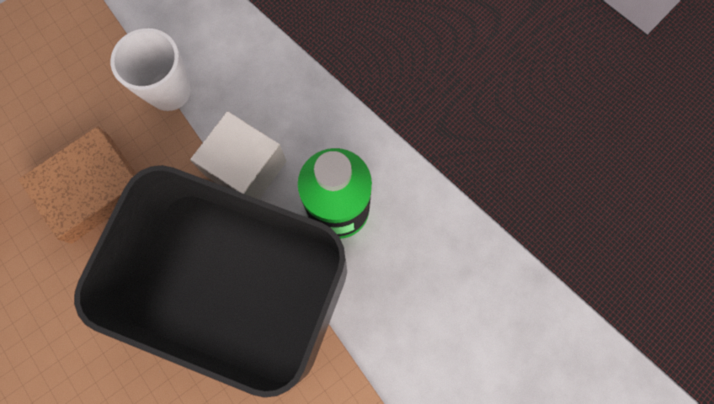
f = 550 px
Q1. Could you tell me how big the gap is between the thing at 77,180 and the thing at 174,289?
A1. 1.0 in

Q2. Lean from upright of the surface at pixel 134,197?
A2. 0 degrees

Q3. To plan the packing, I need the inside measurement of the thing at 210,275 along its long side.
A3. 7.7 in

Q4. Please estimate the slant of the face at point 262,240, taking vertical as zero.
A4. 90 degrees

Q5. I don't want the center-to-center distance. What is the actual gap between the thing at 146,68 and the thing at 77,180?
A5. 2.0 in

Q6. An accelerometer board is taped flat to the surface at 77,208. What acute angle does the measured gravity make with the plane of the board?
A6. 90 degrees

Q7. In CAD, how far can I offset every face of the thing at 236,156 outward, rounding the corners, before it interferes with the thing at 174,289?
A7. 0.2 in

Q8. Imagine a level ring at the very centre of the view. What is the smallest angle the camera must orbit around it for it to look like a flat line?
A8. 76 degrees

